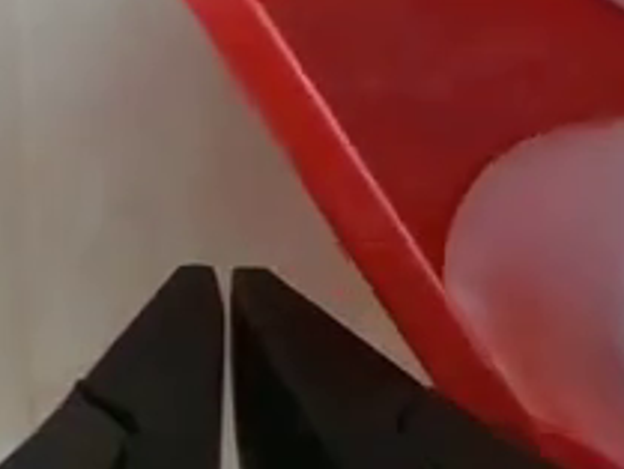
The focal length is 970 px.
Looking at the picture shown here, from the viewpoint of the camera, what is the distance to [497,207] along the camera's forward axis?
4.82 inches

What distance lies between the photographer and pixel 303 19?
129mm

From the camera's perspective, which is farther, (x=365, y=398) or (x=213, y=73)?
(x=213, y=73)

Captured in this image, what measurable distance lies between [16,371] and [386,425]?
0.068 meters

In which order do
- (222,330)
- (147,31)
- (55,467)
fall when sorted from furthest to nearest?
(147,31)
(222,330)
(55,467)

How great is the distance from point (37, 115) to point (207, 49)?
0.024 metres

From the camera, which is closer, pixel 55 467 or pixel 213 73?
pixel 55 467

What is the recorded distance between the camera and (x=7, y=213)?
0.123 m

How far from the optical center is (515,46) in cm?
13.4

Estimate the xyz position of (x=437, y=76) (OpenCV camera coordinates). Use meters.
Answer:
(0.016, -0.021, 0.133)

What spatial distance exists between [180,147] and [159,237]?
0.040 feet

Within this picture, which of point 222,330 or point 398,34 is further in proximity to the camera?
point 398,34

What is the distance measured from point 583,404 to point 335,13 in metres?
0.061

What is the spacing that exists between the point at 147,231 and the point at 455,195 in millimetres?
41

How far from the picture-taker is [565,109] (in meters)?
0.136

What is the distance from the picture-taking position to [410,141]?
0.435 ft

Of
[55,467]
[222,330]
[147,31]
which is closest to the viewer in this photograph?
[55,467]

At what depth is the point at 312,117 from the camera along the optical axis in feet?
0.237

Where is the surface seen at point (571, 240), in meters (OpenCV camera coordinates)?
(0.024, 0.000, 0.099)

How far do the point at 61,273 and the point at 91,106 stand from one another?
0.073 feet

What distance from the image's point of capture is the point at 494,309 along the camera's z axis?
0.370 feet

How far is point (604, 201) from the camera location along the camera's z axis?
95 millimetres

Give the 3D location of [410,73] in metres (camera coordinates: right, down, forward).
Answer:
(0.013, -0.022, 0.132)
